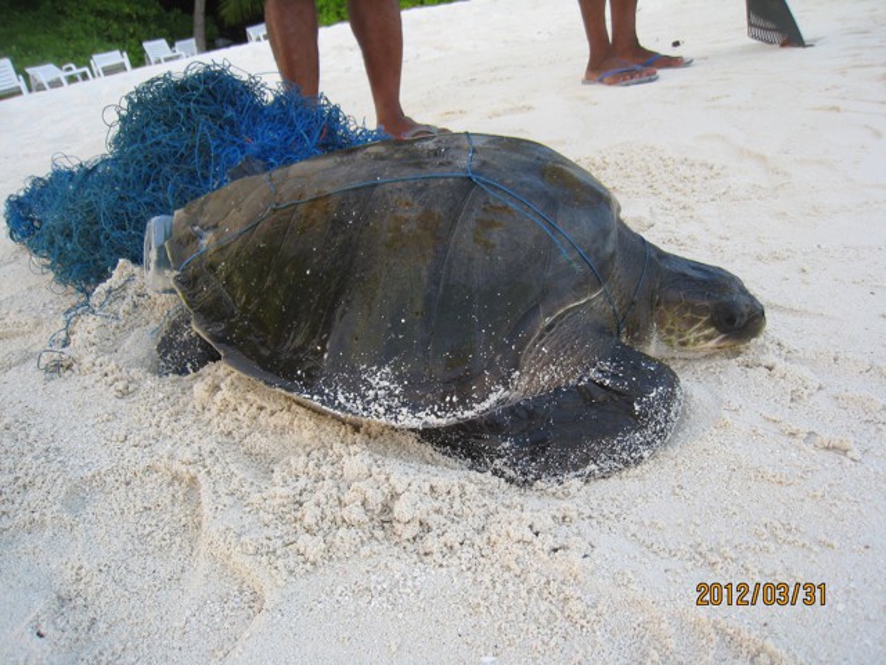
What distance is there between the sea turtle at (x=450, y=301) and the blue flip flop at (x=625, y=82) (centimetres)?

~149.8 cm

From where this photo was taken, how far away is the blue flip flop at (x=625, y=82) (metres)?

~2.377 m

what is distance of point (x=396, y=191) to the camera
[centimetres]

~114.9 cm

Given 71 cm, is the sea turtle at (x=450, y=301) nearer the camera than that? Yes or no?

no

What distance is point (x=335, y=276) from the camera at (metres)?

~1.140 m

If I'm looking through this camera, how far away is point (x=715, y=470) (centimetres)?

~105.4 cm

